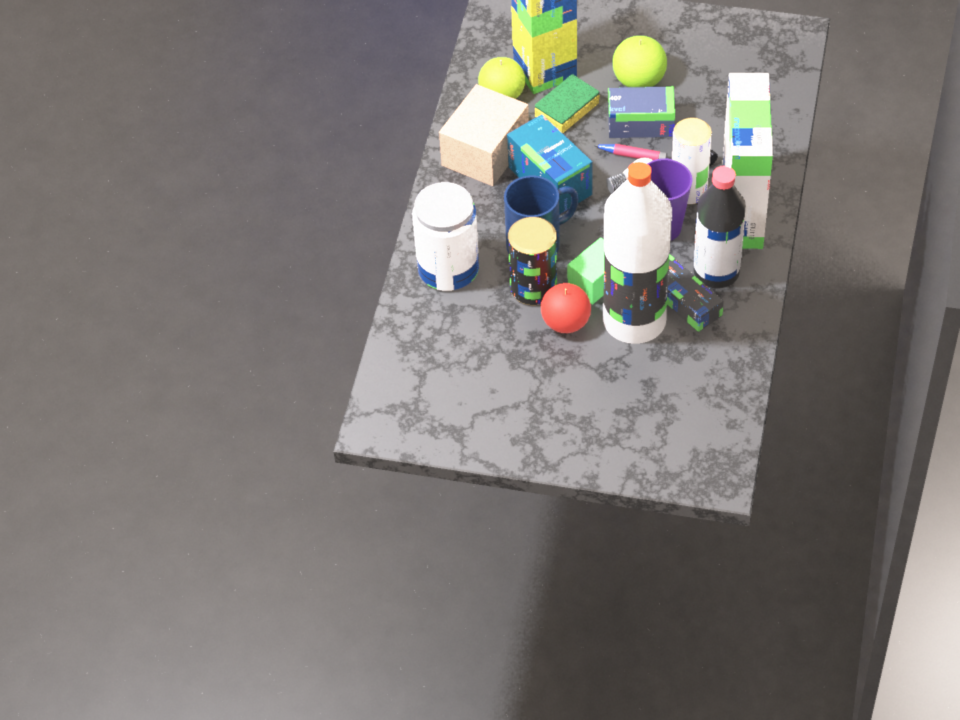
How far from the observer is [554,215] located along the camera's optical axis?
3.07 m

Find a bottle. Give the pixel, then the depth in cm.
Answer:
[719, 231], 299.6 cm

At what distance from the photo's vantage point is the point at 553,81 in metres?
3.33

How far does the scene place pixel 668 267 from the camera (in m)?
2.96

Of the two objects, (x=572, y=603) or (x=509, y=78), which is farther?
(x=572, y=603)

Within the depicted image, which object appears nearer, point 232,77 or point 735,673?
point 735,673

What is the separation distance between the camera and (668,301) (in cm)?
307.0

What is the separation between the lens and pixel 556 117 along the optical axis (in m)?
3.27

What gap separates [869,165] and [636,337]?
47.91 inches

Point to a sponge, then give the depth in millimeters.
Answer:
(567, 103), 3284 millimeters

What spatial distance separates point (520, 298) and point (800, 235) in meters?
1.06

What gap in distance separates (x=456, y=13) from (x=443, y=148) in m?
1.21

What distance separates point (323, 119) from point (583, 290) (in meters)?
1.27

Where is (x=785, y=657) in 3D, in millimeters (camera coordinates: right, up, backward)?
(484, -472, -3472)

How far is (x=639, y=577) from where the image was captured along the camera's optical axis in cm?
357.0

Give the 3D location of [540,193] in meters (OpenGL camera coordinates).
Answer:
(0.086, 0.237, -3.115)

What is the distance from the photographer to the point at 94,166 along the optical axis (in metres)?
4.16

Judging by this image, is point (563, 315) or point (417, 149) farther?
point (417, 149)

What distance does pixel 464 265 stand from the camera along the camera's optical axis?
120.89 inches
